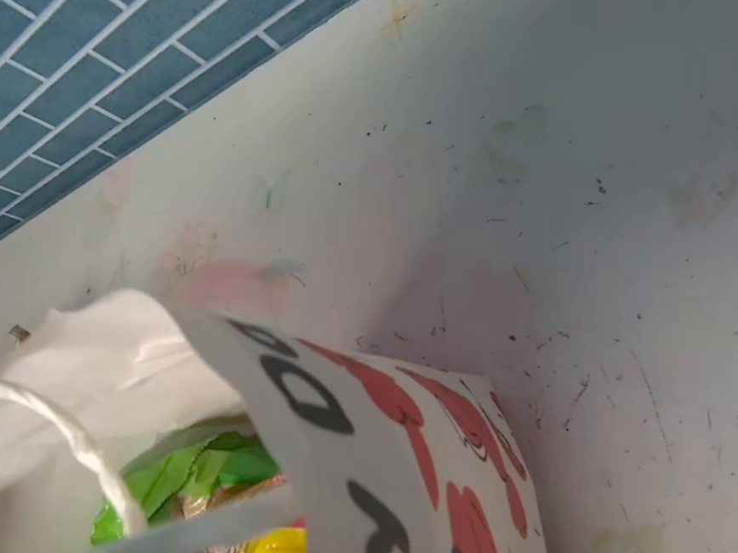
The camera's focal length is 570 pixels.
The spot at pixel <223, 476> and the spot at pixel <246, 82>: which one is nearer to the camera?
The spot at pixel <223, 476>.
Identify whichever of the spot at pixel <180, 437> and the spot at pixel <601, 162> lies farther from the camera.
The spot at pixel <601, 162>.
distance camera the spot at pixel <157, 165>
54.7 cm.
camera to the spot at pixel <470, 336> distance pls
33.3 cm.
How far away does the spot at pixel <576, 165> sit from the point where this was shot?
32.7 cm.
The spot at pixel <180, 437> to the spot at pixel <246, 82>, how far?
34.6 cm.
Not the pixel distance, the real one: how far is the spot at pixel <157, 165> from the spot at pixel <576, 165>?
38.6 cm.
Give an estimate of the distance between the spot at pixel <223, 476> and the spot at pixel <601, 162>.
24.1 cm.
